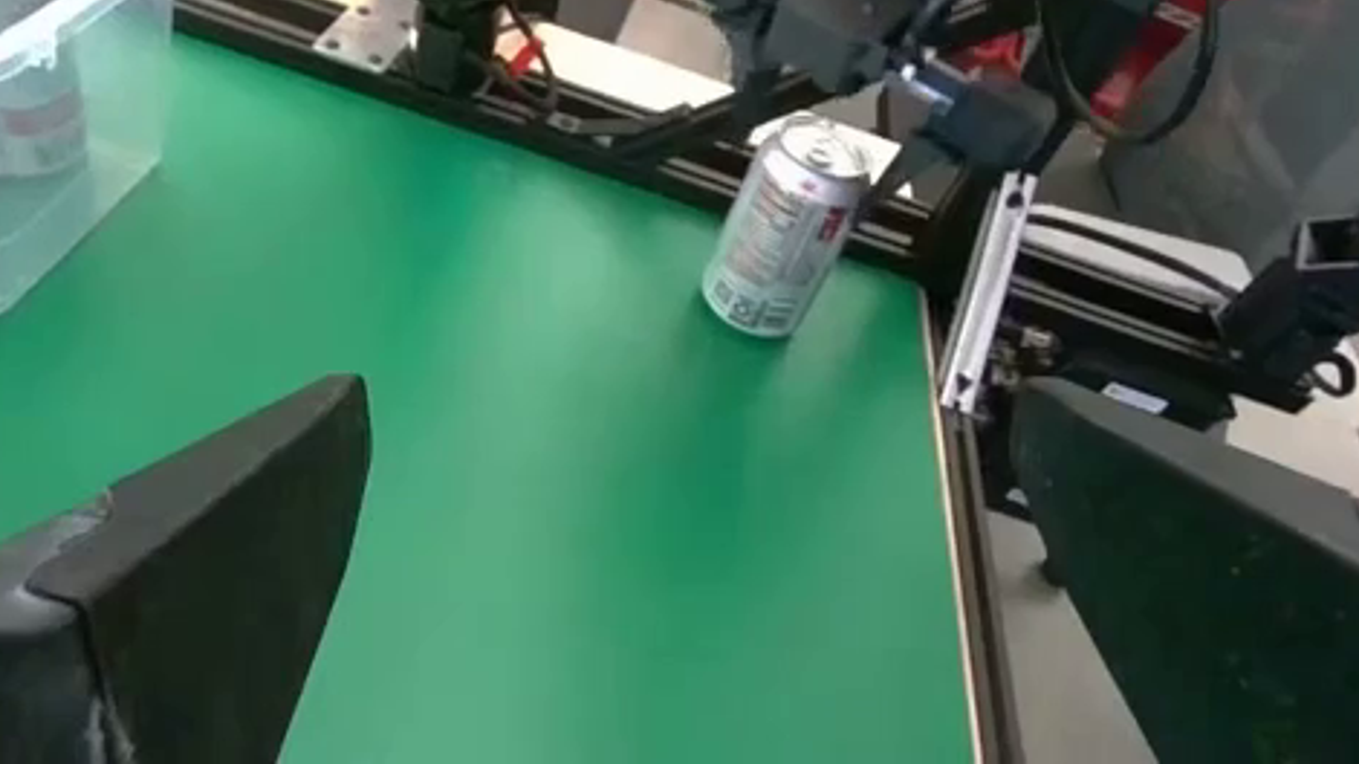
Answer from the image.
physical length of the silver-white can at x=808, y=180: 5 in
